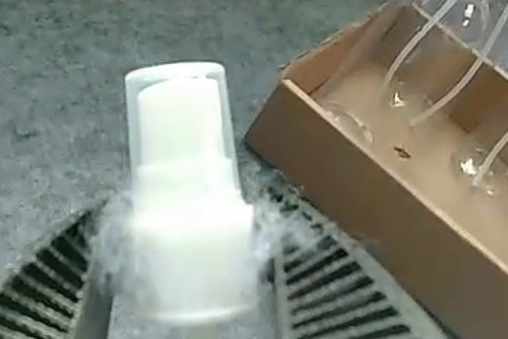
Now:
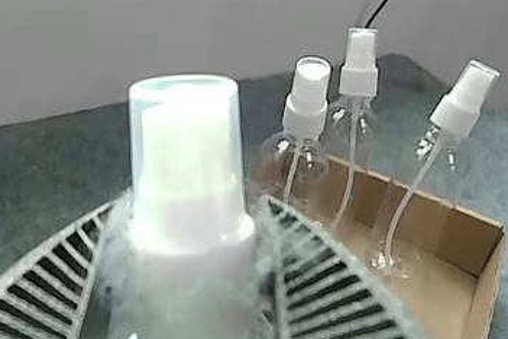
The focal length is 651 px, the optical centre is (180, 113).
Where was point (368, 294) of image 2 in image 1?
on the gripper
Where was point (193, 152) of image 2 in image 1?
moved
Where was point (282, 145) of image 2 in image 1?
out of view
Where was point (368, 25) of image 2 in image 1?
out of view
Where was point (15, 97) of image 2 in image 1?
out of view
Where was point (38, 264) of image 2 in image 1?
on the gripper
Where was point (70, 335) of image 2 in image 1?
on the gripper
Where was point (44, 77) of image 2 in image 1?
out of view
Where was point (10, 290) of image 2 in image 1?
on the gripper
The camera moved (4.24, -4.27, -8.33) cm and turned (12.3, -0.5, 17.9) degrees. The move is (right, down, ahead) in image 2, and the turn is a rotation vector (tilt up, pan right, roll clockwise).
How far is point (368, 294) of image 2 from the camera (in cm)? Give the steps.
Same point in image 1: it moves with the camera, so can't triangulate
Depth by eye ~ 8.9 cm
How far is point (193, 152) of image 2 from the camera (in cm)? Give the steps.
Same point in image 1: it moved, so can't triangulate
Depth by eye ~ 9.8 cm
